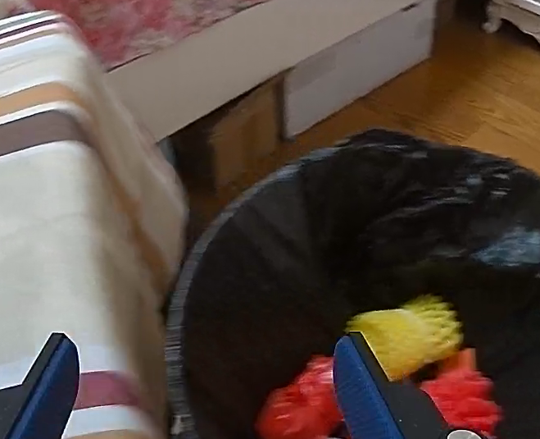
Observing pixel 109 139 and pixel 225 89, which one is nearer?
pixel 109 139

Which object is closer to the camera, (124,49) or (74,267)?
(74,267)

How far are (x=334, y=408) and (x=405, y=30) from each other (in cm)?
125.5

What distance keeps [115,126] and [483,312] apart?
0.916 feet

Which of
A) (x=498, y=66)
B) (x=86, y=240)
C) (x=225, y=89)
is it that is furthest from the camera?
(x=498, y=66)

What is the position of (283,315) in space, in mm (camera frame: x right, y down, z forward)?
(9, 56, 295)

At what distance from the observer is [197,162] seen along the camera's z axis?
1014 mm

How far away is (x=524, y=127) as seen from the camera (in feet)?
4.12

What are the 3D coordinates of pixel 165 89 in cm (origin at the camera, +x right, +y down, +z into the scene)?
(-16.7, -21.2, 79.5)

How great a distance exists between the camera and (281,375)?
0.950 feet

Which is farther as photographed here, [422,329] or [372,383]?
[422,329]

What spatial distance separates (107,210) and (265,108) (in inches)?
34.73

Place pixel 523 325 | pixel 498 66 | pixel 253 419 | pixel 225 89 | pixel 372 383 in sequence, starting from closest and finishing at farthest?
1. pixel 372 383
2. pixel 253 419
3. pixel 523 325
4. pixel 225 89
5. pixel 498 66

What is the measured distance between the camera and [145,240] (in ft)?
1.17

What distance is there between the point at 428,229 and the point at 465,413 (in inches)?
4.67

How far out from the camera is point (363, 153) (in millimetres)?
311

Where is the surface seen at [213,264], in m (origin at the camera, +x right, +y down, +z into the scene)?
(-0.029, 0.023, 0.258)

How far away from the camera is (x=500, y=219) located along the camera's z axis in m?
0.30

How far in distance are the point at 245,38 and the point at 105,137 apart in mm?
622

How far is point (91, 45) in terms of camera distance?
0.64 m

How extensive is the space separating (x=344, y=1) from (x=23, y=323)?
101.9cm

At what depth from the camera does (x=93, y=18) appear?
0.62 metres

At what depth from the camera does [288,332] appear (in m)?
0.30
